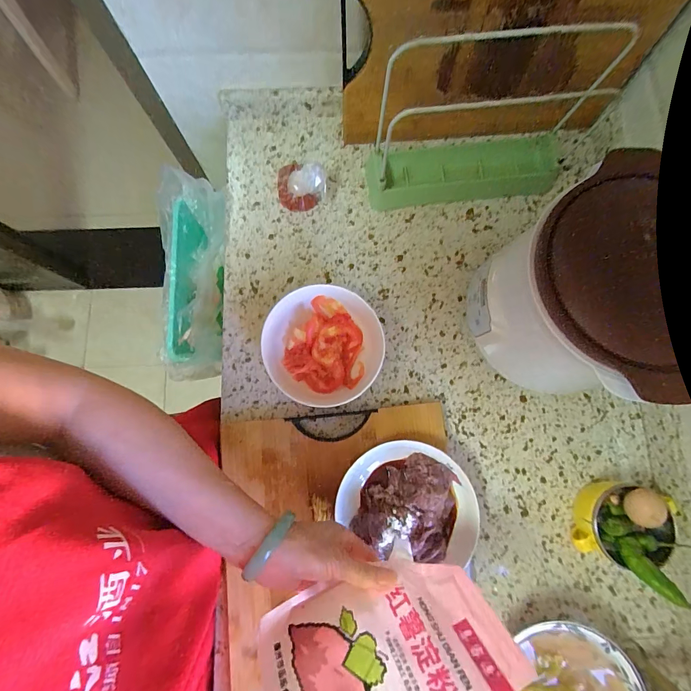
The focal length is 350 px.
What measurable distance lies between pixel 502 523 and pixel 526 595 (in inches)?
3.51

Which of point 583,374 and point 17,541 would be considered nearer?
point 17,541

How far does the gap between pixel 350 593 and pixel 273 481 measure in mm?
157

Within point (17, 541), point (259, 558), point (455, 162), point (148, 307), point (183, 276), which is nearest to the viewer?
point (17, 541)

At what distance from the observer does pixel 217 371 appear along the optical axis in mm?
539

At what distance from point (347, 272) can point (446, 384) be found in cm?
21.6

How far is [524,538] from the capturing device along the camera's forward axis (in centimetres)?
46.1

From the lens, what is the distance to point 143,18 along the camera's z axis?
1.377 ft

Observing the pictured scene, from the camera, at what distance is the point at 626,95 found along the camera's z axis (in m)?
0.513

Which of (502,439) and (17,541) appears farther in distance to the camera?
(502,439)

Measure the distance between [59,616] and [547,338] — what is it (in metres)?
0.490

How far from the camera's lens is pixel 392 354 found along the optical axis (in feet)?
1.649

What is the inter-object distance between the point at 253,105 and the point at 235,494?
0.556m

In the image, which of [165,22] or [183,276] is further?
[183,276]

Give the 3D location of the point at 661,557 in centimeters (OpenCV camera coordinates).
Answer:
(36.7, 24.5, 40.9)

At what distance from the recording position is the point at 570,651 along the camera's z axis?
0.400 metres

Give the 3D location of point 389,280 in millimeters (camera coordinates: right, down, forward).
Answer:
(66, -96, 523)

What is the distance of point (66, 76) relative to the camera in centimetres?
136.5

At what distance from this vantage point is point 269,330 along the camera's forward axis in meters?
0.453

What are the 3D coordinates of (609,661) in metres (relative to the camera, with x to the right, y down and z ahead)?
(0.299, 0.358, 0.399)

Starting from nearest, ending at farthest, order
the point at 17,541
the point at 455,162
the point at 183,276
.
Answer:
1. the point at 17,541
2. the point at 455,162
3. the point at 183,276

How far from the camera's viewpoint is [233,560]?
12.31 inches

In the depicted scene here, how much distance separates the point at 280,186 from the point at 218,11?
0.635 feet
